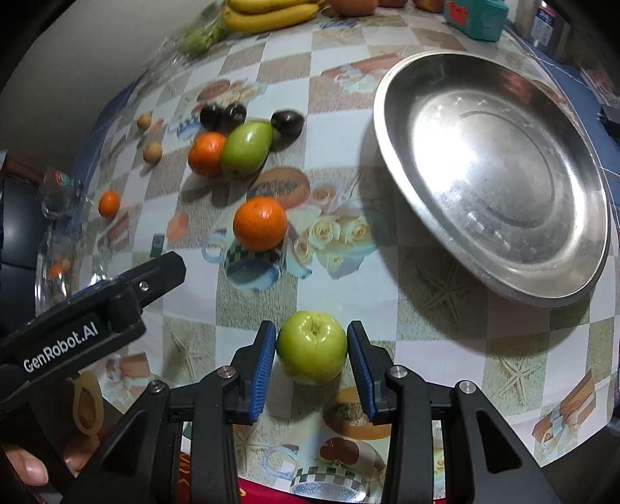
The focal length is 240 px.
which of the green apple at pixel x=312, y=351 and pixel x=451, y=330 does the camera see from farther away Pixel x=451, y=330, it's more distant.
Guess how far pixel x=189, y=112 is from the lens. The depth is 23.3 centimeters.
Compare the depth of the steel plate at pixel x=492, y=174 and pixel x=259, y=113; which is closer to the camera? the steel plate at pixel x=492, y=174
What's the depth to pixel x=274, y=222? It's 14.7 centimeters away.
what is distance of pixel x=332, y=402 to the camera Estimated at 14.1 centimeters.
